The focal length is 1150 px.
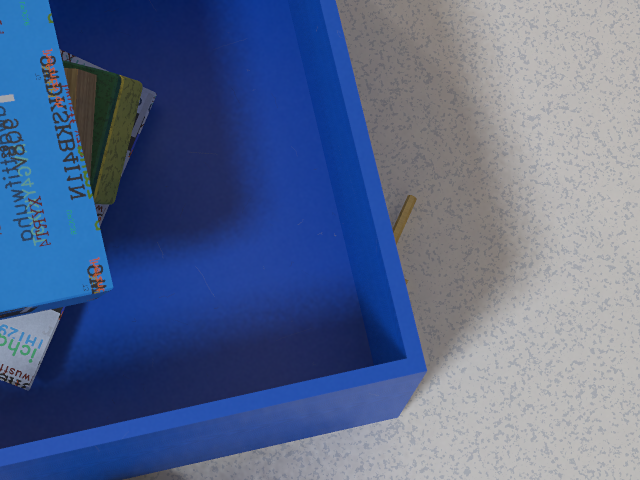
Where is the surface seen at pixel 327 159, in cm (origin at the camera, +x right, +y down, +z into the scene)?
(0.4, -4.3, 60.9)

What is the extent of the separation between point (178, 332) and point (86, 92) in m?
0.149

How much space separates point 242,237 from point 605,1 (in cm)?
24.7

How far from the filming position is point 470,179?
2.053 ft

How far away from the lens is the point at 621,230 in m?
0.618

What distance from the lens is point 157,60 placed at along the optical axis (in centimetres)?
64.0

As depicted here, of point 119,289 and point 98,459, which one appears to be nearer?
point 98,459

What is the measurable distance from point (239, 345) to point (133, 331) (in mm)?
56

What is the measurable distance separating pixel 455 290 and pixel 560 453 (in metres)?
0.100

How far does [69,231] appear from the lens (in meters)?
0.463

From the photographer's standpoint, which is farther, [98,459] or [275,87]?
[275,87]

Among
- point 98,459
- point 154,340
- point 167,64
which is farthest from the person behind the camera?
point 167,64

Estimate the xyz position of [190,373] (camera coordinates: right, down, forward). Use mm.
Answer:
(-67, 69, 596)

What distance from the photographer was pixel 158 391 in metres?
0.594

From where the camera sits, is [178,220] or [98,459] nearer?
[98,459]

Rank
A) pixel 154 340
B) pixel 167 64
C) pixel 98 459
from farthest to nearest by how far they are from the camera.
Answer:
1. pixel 167 64
2. pixel 154 340
3. pixel 98 459

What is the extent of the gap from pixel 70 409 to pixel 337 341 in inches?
5.61

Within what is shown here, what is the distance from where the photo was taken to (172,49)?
642 millimetres

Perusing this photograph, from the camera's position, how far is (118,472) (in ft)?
1.782

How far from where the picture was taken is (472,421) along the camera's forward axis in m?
0.593

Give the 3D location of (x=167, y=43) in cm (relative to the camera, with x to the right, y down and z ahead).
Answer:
(-8.6, -11.0, 64.3)

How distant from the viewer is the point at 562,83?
640mm

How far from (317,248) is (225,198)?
0.187ft
